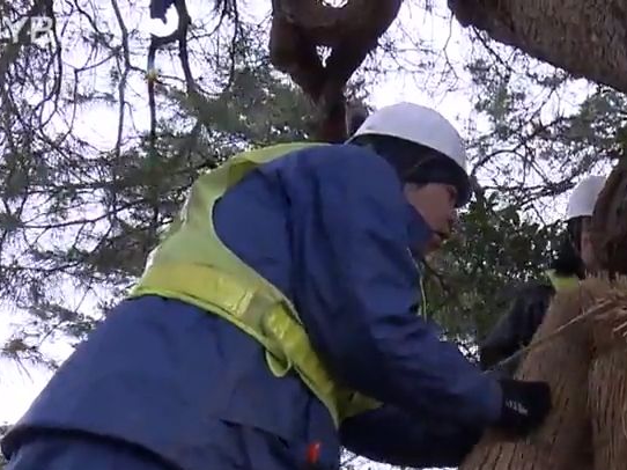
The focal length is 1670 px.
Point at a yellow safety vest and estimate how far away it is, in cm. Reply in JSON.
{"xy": [241, 285], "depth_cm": 339.5}
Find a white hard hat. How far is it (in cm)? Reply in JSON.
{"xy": [418, 130], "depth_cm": 376.0}
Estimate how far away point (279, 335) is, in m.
3.395
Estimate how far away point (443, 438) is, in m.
3.779
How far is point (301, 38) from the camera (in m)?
5.527
